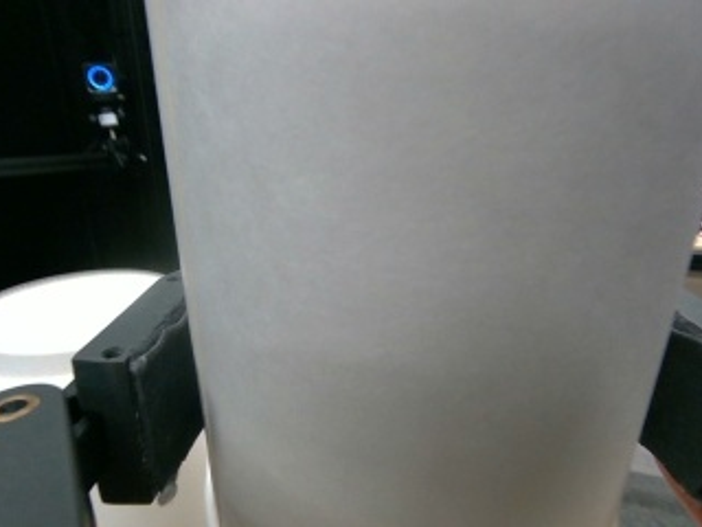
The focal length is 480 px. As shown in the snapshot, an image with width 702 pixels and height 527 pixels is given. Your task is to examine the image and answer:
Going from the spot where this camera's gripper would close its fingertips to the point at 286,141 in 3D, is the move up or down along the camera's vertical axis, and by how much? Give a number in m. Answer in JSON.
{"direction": "up", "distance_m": 0.017}

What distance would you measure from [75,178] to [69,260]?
0.681 ft

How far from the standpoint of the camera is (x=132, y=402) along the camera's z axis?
2.56 inches

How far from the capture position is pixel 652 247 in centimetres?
4.7

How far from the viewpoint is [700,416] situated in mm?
67

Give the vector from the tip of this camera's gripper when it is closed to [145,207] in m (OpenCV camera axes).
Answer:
(-0.590, -0.164, 1.251)

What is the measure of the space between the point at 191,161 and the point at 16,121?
128.4 centimetres

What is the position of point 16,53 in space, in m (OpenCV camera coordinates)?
(-0.722, -0.453, 1.048)

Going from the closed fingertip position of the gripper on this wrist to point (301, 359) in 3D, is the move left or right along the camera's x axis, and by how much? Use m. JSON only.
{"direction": "left", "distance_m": 0.018}

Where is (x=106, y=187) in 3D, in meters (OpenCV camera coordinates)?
(-0.670, -0.208, 1.327)

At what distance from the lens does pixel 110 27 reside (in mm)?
1212

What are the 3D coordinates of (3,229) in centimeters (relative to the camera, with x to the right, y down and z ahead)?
(-76.9, -7.5, 107.5)

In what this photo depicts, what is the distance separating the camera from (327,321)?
0.158 ft

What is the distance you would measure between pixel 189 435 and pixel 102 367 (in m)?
0.021

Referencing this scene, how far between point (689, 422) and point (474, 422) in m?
0.043

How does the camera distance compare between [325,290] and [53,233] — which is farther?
[53,233]

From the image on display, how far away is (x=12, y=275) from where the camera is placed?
110.4 cm

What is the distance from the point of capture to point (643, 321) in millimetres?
52

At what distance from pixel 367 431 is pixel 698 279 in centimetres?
164.6

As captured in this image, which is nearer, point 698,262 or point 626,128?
point 626,128

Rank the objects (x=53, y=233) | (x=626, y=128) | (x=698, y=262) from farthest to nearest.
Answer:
(x=53, y=233) → (x=698, y=262) → (x=626, y=128)

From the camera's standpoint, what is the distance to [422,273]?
44mm

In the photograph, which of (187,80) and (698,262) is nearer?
(187,80)

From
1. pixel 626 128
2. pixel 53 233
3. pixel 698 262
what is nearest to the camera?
pixel 626 128

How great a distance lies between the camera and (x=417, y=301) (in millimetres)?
45

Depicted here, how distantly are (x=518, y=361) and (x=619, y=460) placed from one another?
0.028 meters

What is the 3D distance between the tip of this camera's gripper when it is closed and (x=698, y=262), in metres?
1.140
